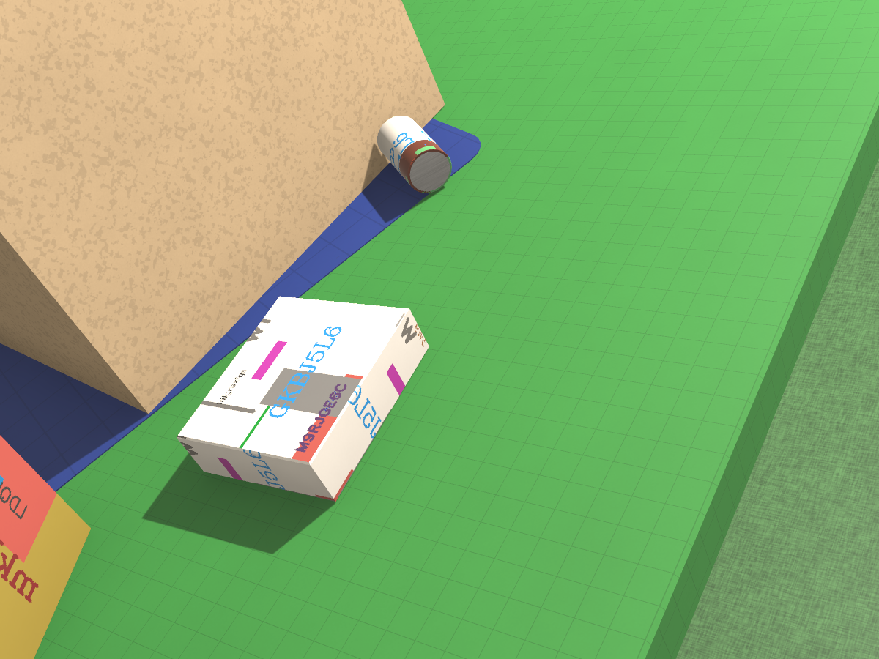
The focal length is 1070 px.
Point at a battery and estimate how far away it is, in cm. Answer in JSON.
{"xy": [414, 154], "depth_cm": 57.6}
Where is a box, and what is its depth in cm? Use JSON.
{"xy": [305, 395], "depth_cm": 46.7}
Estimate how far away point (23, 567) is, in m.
0.45
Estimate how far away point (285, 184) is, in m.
0.57
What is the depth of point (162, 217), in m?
0.52
